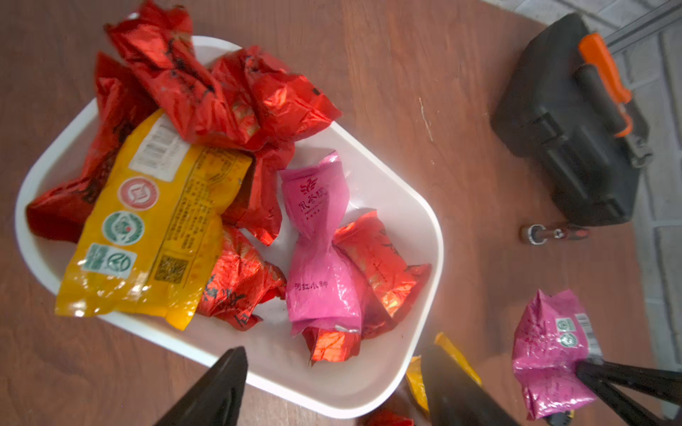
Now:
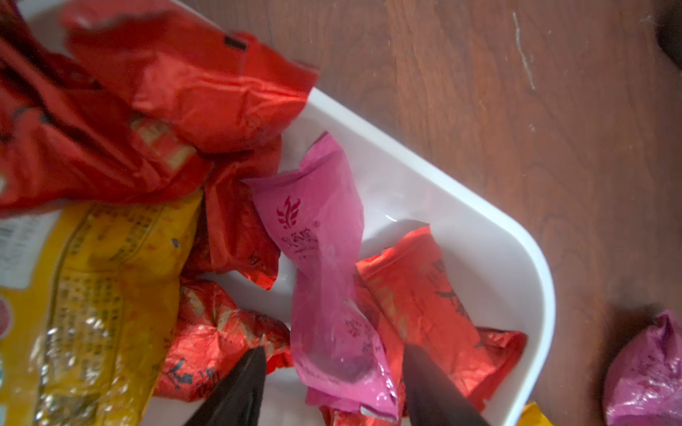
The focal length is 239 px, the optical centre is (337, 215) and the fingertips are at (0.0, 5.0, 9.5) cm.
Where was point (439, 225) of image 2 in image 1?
[383, 209]
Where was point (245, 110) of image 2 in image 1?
[303, 119]
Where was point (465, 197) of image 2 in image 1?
[405, 187]
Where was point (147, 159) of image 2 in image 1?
[239, 127]
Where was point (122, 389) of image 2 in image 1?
[199, 263]
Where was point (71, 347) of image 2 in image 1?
[182, 224]
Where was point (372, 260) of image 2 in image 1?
[341, 227]
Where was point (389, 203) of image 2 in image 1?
[352, 193]
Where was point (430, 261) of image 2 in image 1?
[377, 229]
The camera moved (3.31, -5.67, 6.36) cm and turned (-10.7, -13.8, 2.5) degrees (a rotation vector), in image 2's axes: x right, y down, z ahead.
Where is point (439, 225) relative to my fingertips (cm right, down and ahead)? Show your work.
Same point in image 1: (383, 209)
Lens distortion: small
Without the rotation = (383, 209) rotated by (10.7, 13.8, -2.5) degrees = (448, 157)
Disparity in y = 157 - 225 = -68 px
Pixels from centre = 157 - 215 = -58 px
Depth = (focal length * move down - pixels from centre * move ahead) / disparity = (239 * (-5.67) - (-58) * 6.36) / (-68) = (-1355.13 - (-368.88)) / (-68) = -986.25 / (-68) = 14.5 cm
Right of the camera = (x - centre x) * depth / focal length = (439 - 337) * 14.5 / 239 = 6.2 cm
Down from the camera = (y - centre y) * depth / focal length = (225 - 215) * 14.5 / 239 = 0.6 cm
Offset = (right, down, depth) - fingertips = (6.2, 0.6, 14.5) - (0.0, 5.0, 9.5) = (6.2, -4.4, 5.0) cm
Would closing now pinch that exact spot? no
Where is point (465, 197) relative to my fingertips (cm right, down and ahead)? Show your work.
Same point in image 1: (405, 187)
Lens distortion: small
Without the rotation = (405, 187) rotated by (10.7, 13.8, -2.5) degrees = (476, 129)
Disparity in y = 129 - 197 = -68 px
Pixels from centre = 129 - 215 = -86 px
Depth = (focal length * move down - pixels from centre * move ahead) / disparity = (239 * (-5.67) - (-86) * 6.36) / (-68) = (-1355.13 - (-546.96)) / (-68) = -808.17 / (-68) = 11.9 cm
Right of the camera = (x - centre x) * depth / focal length = (465 - 337) * 11.9 / 239 = 6.4 cm
Down from the camera = (y - centre y) * depth / focal length = (197 - 215) * 11.9 / 239 = -0.9 cm
Offset = (right, down, depth) - fingertips = (6.4, -0.9, 11.9) - (0.0, 5.0, 9.5) = (6.4, -5.9, 2.4) cm
Would closing now pinch that exact spot? no
